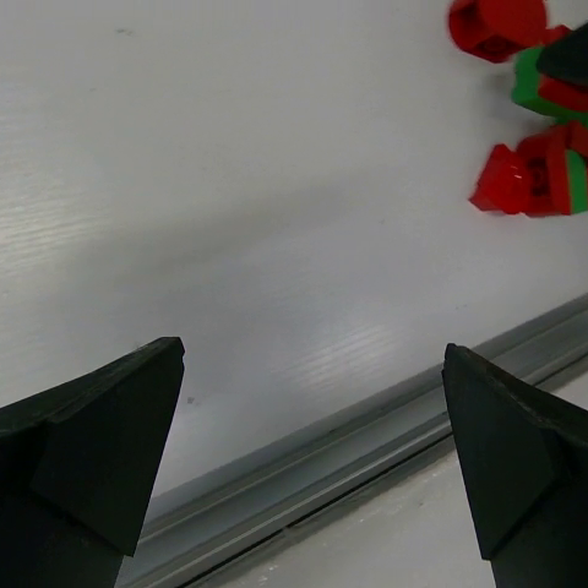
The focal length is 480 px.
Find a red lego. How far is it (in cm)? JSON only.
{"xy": [491, 30], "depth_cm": 30.3}
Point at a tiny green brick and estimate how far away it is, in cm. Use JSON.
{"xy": [576, 165], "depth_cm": 34.6}
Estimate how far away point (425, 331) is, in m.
0.338
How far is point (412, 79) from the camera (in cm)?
31.5
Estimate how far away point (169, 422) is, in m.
0.140
